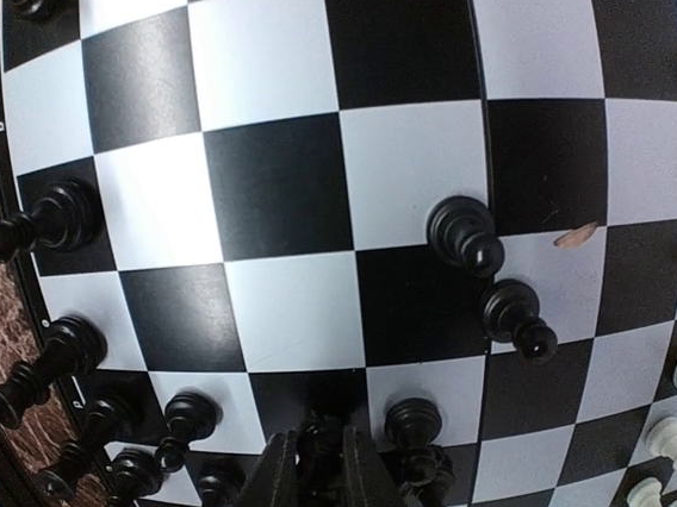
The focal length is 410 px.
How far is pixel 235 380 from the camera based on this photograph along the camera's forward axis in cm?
10.6

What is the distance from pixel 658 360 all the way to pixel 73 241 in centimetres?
17.3

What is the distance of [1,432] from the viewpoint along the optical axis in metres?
0.150

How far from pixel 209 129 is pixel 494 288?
0.248 feet

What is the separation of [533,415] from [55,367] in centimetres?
13.7

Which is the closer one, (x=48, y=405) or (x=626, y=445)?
(x=626, y=445)

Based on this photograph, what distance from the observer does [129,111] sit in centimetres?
8.6

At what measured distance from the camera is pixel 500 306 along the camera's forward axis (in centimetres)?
8.8

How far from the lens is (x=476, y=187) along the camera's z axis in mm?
88

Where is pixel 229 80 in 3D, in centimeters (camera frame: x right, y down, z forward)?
(-2.4, -3.9, 8.3)

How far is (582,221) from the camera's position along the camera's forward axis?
3.47 inches

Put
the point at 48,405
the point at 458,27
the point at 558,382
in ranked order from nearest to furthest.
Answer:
1. the point at 458,27
2. the point at 558,382
3. the point at 48,405

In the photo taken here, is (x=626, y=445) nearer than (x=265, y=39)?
No

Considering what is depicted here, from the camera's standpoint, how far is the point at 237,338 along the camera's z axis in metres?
0.102

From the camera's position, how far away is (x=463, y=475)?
0.373 ft

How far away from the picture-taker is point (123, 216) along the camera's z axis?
0.094 metres

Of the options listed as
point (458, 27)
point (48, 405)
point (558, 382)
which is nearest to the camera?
point (458, 27)

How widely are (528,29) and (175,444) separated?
0.133 m

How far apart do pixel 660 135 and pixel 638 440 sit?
0.341 feet

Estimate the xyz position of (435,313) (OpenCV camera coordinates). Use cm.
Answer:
(2.4, 1.5, 9.7)

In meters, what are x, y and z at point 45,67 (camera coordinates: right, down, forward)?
(-0.079, -0.050, 0.082)

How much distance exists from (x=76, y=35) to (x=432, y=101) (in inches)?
3.58

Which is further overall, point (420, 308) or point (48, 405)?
point (48, 405)
